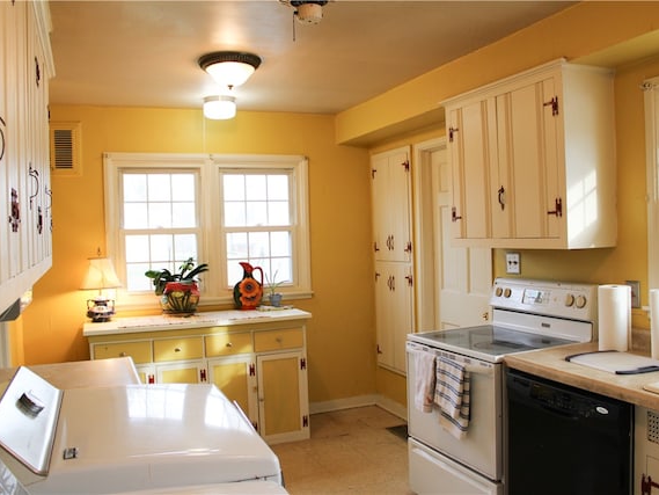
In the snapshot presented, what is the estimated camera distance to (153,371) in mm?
3874

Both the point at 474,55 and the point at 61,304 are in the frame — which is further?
the point at 61,304

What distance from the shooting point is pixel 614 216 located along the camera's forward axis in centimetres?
276

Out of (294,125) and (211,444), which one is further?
(294,125)

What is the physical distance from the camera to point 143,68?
336 cm

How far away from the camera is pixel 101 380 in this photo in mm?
2419

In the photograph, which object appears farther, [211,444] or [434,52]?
[434,52]

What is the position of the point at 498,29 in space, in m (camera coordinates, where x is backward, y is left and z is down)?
(-2.86, -0.84, -1.08)

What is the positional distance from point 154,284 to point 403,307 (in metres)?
1.90

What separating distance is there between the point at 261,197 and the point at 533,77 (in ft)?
8.34

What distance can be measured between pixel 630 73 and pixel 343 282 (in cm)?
282

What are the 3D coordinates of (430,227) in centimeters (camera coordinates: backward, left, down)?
(-429, -75, -15)

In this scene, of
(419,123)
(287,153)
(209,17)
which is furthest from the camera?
(287,153)

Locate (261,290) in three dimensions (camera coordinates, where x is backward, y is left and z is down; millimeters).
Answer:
(-4516, 533, 334)

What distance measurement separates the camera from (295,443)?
13.6 feet

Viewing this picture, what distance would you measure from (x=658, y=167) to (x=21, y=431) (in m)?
2.63

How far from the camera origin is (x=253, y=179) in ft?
15.5

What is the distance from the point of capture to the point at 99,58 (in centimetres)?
315

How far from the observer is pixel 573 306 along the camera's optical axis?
2874 mm

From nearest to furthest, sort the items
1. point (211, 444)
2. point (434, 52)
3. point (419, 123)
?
point (211, 444)
point (434, 52)
point (419, 123)

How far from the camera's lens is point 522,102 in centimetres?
284

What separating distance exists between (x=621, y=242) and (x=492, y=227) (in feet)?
2.02

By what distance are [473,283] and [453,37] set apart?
62.8 inches
